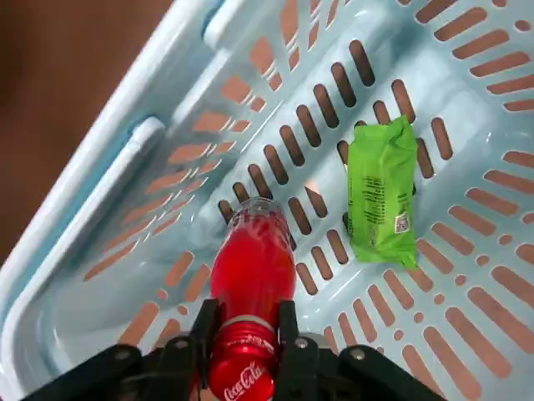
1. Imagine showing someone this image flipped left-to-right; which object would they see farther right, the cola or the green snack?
the cola
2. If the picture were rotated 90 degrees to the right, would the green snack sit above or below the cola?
below
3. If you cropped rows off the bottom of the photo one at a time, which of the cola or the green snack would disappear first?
the cola
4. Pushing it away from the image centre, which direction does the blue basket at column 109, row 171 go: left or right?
left
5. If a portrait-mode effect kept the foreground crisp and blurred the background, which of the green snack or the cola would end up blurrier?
the green snack
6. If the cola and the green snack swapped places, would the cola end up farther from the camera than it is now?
yes
